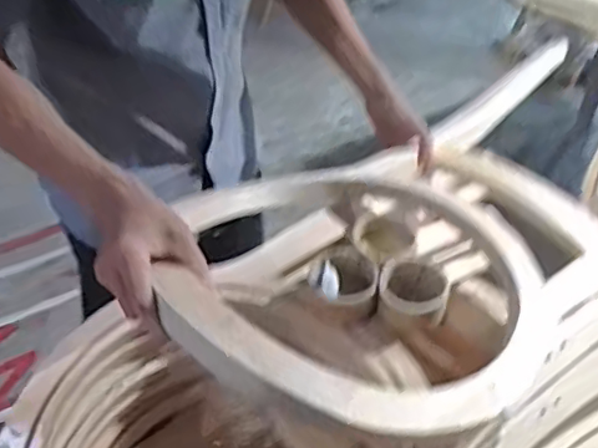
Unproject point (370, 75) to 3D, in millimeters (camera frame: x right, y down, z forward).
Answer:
(115, -237, 1084)

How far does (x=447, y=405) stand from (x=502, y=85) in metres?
0.678

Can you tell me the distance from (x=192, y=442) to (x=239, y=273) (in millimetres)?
264

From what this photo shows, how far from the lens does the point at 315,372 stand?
2.029 feet

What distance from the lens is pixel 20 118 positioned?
814mm

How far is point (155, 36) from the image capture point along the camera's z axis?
874 mm

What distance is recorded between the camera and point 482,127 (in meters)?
1.112

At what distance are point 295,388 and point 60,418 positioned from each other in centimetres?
35.7

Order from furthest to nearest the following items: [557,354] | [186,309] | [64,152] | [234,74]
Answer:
1. [234,74]
2. [64,152]
3. [557,354]
4. [186,309]

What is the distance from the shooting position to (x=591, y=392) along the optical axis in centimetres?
87.3

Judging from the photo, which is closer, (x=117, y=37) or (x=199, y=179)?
(x=117, y=37)

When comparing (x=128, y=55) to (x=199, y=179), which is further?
(x=199, y=179)

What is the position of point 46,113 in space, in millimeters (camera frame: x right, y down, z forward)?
(-293, -130, 846)

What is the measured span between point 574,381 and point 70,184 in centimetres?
68.0

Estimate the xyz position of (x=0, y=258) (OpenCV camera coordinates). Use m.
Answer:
(-0.969, 0.109, 2.406)

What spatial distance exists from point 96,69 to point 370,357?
535 millimetres

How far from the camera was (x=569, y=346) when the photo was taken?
78.5cm

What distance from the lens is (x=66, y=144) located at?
34.13 inches

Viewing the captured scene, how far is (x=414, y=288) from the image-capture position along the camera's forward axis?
834mm

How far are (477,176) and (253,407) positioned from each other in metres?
0.483

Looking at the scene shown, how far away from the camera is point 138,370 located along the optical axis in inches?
36.09

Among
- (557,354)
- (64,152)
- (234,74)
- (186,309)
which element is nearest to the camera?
(186,309)

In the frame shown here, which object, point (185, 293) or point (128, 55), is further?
point (128, 55)
